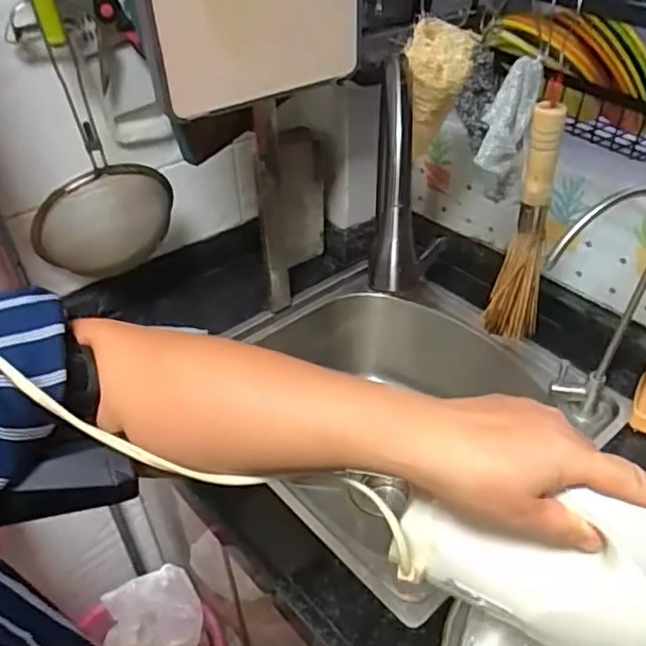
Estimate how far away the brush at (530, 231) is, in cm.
62.4
